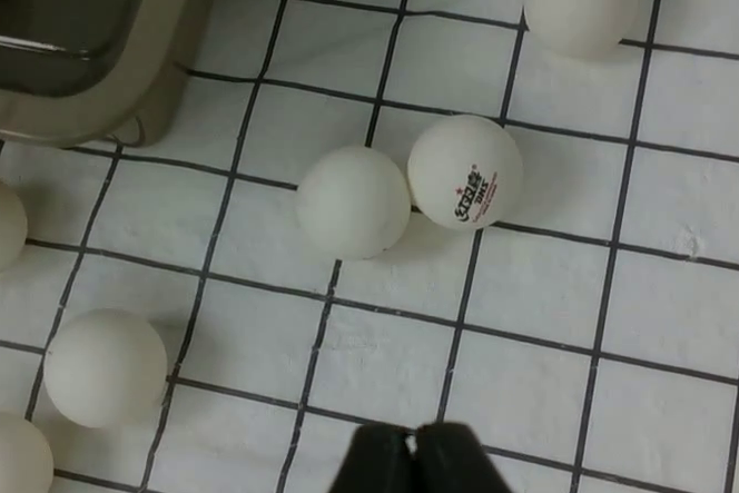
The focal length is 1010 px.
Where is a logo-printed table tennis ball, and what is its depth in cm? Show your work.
Location: (466, 160)
Endpoints: (407, 173), (522, 173)
Apparent size = 522 - 407 = 115 px
Real size: about 3.8 cm
Distance = focal length * real size / apparent size = 1010 * 3.8 / 115 = 33.4 cm
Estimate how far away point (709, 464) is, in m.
0.330
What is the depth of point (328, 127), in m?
0.382
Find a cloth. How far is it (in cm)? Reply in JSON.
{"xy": [738, 344], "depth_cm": 34.0}
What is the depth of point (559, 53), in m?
0.380
